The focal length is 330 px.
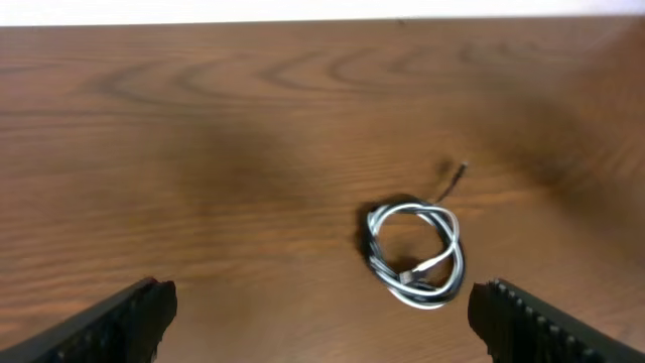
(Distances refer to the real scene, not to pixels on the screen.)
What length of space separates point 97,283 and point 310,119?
295mm

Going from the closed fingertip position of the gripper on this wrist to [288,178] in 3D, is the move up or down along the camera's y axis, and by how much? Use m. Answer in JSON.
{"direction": "up", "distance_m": 0.038}

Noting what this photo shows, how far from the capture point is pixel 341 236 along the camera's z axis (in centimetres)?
37.5

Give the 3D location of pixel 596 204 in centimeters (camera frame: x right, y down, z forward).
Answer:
(40.0, 3.2, 47.8)

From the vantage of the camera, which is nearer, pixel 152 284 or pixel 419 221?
pixel 152 284

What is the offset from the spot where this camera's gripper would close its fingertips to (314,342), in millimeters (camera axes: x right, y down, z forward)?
(-9, 125, 229)

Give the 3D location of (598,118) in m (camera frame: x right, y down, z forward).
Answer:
(0.474, -0.111, 0.561)

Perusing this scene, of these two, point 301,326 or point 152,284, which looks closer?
point 152,284

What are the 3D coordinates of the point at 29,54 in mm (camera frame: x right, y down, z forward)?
(-351, -151, 386)

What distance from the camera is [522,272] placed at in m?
0.405

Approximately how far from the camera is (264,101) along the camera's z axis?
1.411ft

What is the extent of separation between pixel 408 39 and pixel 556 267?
1.316ft

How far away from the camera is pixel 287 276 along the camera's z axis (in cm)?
34.4

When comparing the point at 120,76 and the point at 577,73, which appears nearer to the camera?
the point at 120,76

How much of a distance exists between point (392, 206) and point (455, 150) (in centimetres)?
14.9

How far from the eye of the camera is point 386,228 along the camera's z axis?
391 mm

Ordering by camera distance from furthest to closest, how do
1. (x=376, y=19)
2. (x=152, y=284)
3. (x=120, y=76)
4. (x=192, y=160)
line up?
(x=376, y=19) > (x=120, y=76) > (x=192, y=160) > (x=152, y=284)

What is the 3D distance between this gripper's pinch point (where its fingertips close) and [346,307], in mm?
269

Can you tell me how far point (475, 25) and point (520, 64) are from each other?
0.352 feet

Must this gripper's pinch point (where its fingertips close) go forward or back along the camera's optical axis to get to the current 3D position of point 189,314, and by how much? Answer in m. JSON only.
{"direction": "forward", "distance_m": 0.216}

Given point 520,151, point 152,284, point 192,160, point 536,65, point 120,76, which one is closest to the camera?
point 152,284

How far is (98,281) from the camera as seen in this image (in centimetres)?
30.5

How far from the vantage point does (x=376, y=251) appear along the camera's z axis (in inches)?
13.93

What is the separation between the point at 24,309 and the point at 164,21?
1.214ft

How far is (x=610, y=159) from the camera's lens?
525 mm

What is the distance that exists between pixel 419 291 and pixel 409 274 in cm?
2.0

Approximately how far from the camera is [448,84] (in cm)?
51.7
